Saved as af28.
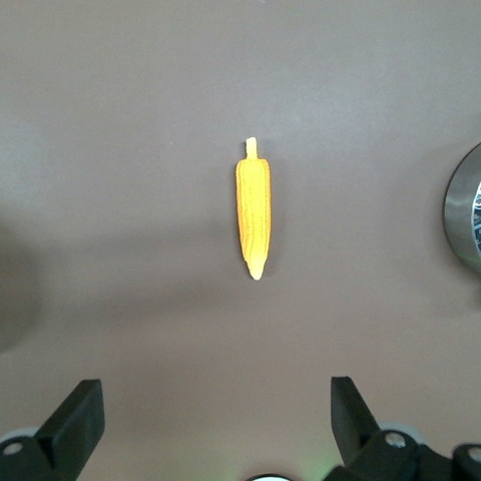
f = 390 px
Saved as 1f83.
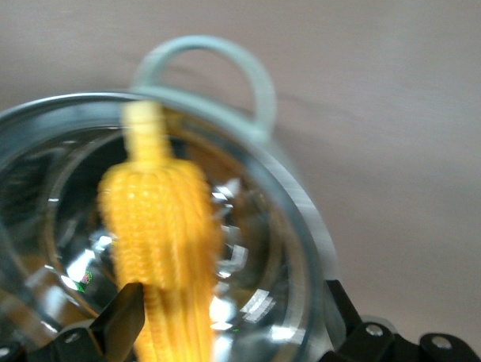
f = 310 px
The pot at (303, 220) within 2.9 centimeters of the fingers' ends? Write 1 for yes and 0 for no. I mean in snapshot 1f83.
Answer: 0
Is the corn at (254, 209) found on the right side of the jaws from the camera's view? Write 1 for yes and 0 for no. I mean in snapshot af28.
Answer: 1
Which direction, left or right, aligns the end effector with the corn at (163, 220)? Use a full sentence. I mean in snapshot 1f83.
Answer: To line up with the corn at (163, 220), the gripper must shift left.
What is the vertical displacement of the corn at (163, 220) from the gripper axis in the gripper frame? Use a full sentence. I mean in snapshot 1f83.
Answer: The gripper-frame vertical offset from the gripper line to the corn at (163, 220) comes out to 3.8 centimeters up.
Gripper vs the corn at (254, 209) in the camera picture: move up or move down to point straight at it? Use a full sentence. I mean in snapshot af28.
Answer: Seen from the hand camera, aiming at the corn at (254, 209) calls for a shift up.
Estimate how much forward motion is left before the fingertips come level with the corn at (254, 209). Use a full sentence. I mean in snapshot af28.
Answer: The corn at (254, 209) lies ahead of the gripper tips, along the gripper axis, by 39.0 centimeters.
